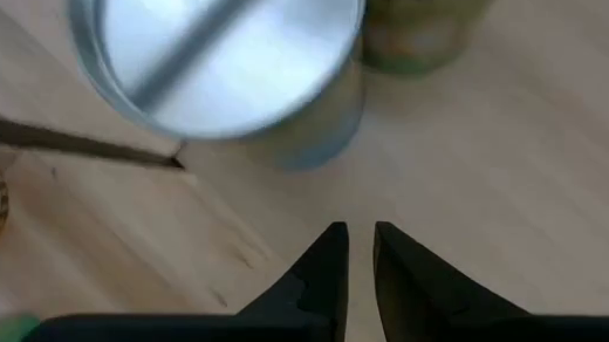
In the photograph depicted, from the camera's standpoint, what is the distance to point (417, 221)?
213 mm

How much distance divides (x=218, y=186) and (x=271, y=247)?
1.92 inches

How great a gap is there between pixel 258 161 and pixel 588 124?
0.187 m

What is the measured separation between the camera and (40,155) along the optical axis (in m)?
0.255

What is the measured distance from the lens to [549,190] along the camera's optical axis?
0.202 m

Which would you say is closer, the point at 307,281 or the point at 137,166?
the point at 307,281

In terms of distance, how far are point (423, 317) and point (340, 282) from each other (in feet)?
0.053

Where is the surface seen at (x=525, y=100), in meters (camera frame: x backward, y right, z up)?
(-0.207, 0.125, 0.040)

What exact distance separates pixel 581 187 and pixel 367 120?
124 millimetres

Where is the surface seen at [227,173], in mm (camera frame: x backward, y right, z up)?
(-234, -46, -2)

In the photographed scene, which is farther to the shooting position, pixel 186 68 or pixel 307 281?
pixel 186 68

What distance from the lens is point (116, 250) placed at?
0.242m

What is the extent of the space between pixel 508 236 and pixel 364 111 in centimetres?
10.7

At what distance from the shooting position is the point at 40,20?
26.3 centimetres

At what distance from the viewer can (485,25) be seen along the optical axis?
0.214m

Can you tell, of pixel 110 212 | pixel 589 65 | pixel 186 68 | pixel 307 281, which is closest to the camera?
pixel 307 281

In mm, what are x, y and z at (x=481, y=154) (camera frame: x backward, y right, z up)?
(-209, 100, 10)

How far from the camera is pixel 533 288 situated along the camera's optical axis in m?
0.200

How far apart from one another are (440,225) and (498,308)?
0.159 meters

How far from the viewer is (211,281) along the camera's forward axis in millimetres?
231

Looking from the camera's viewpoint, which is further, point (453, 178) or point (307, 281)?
point (453, 178)

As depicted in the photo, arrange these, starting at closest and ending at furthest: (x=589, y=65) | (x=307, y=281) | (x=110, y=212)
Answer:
(x=307, y=281)
(x=589, y=65)
(x=110, y=212)

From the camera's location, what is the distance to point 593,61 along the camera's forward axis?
7.98 inches
